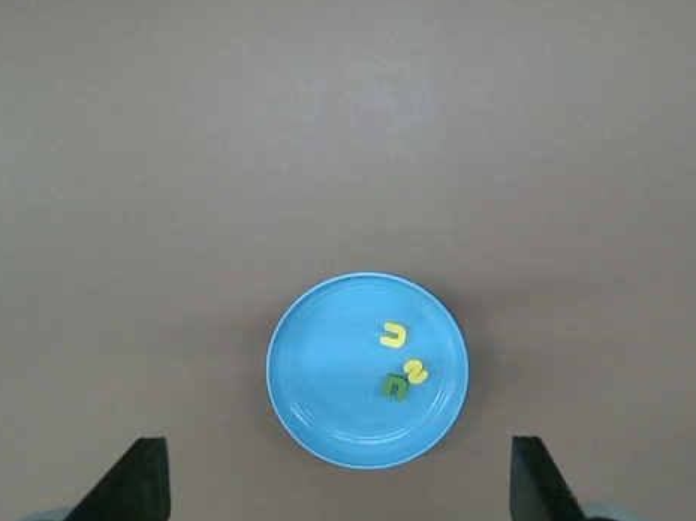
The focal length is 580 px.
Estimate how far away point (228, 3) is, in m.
0.56
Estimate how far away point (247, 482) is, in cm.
60.3
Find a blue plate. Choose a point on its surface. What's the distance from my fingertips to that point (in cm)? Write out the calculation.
Where the fingertips would meet: at (342, 449), depth ~ 16.4 cm
Blue plate: at (330, 358), depth ~ 58.6 cm
Ahead = object depth - fingertip depth = 58.6 - 16.4 = 42.2 cm
Right of the fingertips ~ -3.9 cm
Down from the fingertips ~ 6.8 cm
Distance = sqrt(ahead**2 + right**2 + down**2) = sqrt(42.2**2 + (-3.9)**2 + 6.8**2) = 42.9 cm
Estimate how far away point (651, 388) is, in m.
0.59
